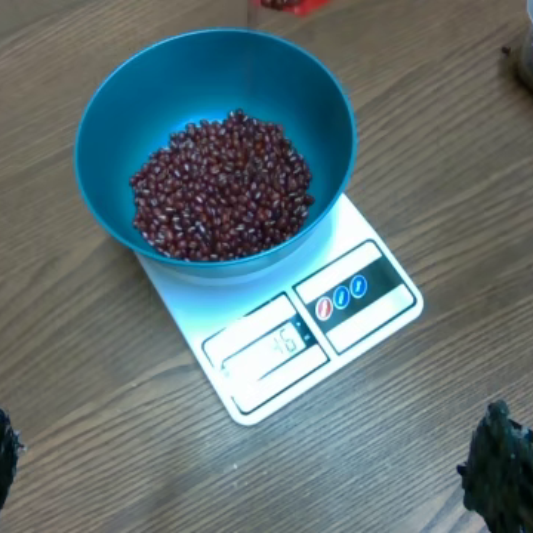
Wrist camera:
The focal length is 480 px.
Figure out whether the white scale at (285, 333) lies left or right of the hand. right
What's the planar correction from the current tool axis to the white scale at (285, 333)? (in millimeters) right: 24 mm, down: 109 mm
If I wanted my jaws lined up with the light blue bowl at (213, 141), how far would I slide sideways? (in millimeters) left: 25 mm
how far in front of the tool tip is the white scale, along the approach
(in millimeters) 199 mm
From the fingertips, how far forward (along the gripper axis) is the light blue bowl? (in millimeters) 278 mm
